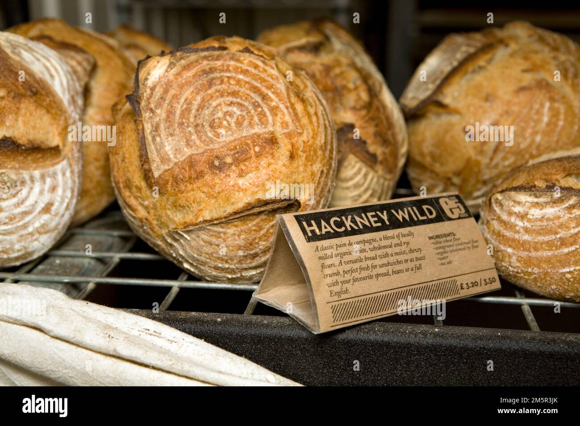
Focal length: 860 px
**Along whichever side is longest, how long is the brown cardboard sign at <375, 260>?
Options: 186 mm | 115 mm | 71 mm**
186 mm

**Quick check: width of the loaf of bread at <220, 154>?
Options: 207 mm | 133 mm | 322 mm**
207 mm

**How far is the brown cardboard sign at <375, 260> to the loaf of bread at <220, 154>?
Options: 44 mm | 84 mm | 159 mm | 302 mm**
159 mm

